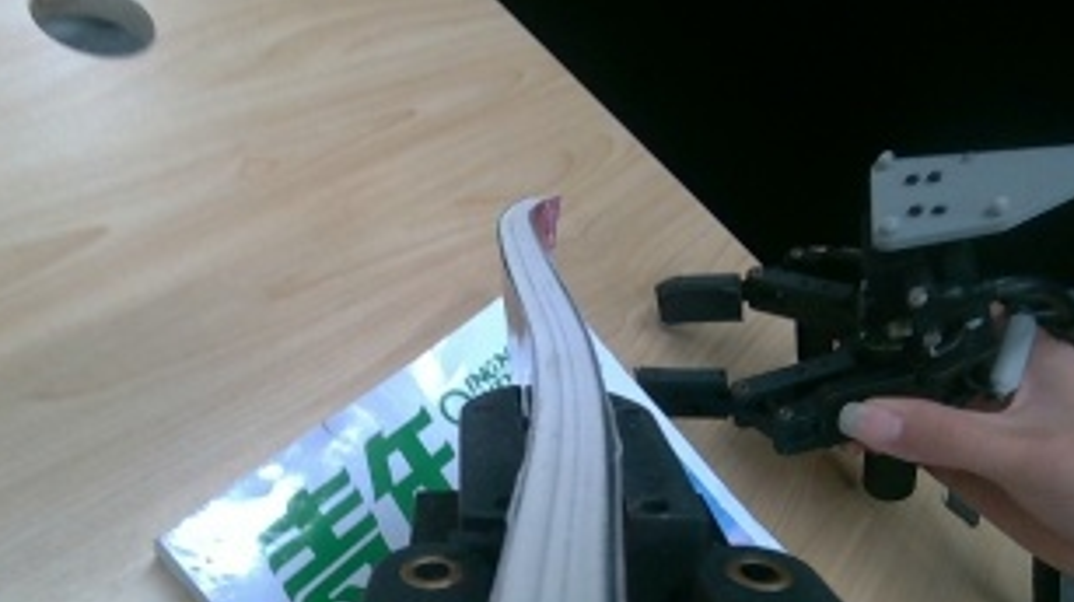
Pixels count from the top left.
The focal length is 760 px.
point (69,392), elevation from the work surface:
0.0 centimeters
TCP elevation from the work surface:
15.4 centimeters
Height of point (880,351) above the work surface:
9.0 centimeters
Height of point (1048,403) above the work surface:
11.7 centimeters
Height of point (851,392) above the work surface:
8.1 centimeters
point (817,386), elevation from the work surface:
6.9 centimeters
